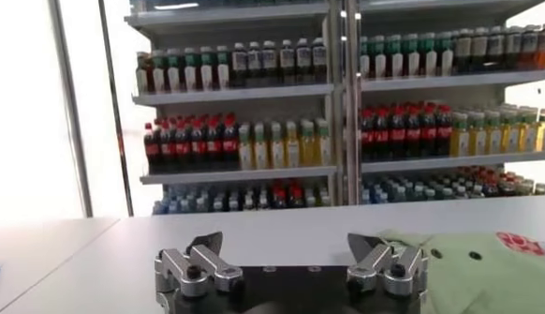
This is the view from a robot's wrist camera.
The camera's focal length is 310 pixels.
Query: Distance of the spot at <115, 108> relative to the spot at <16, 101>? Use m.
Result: around 1.26 m
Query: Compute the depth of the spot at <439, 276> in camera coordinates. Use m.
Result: around 0.35 m
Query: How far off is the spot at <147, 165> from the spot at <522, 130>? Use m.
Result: around 1.70 m
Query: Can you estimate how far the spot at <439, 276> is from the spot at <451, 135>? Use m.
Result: around 1.25 m
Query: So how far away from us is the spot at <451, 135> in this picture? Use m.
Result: around 1.41 m
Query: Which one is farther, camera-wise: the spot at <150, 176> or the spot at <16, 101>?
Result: the spot at <16, 101>
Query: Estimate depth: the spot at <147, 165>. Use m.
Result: around 1.43 m
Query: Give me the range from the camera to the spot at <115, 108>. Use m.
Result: around 1.25 m
